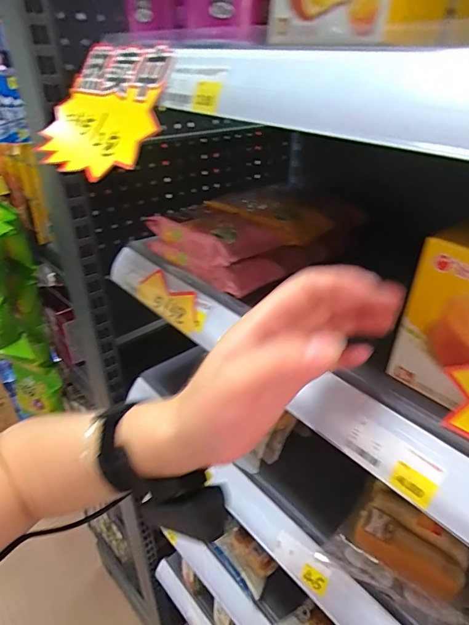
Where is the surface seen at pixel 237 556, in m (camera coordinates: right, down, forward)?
(0.005, 0.353, 0.582)

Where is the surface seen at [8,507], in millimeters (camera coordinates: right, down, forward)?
(-165, 143, 294)

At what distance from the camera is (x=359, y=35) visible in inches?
8.85

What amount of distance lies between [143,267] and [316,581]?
358 millimetres

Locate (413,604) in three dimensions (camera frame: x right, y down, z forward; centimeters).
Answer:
(14.4, 23.4, 32.4)

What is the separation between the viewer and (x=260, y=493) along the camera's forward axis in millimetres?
439

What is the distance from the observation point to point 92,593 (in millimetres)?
1227

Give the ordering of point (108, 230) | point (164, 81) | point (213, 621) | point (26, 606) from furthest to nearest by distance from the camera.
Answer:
point (26, 606) > point (213, 621) > point (108, 230) > point (164, 81)

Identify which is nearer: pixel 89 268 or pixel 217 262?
pixel 217 262

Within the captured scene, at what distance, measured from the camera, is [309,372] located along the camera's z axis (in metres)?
0.195

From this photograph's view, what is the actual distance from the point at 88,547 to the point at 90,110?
4.431 feet

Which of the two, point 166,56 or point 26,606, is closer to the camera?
point 166,56

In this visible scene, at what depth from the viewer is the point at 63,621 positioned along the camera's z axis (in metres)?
1.183

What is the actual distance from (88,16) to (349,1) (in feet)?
1.269

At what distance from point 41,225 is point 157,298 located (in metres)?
0.314

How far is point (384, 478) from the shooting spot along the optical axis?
10.31 inches

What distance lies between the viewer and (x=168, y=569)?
84.4 cm

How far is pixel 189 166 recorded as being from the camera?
0.646 m

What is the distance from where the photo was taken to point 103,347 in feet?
1.913

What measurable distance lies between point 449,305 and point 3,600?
1503 mm

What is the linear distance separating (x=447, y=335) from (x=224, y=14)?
255mm

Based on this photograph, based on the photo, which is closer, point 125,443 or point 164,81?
point 125,443

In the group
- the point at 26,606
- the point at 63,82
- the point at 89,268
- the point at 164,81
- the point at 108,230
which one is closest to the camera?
the point at 164,81
